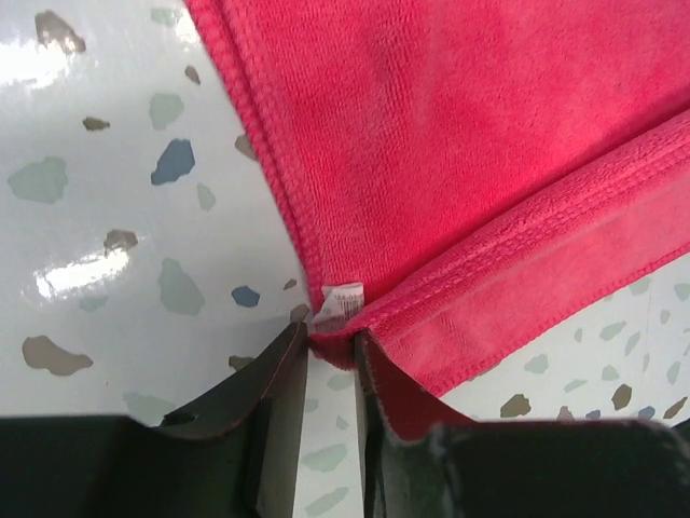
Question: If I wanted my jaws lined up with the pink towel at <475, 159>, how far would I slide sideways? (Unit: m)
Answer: right: 0.053m

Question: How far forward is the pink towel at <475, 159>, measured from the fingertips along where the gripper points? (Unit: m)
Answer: 0.047m

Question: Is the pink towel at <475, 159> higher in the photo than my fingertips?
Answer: yes

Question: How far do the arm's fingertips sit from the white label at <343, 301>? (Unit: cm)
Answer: 1.2cm

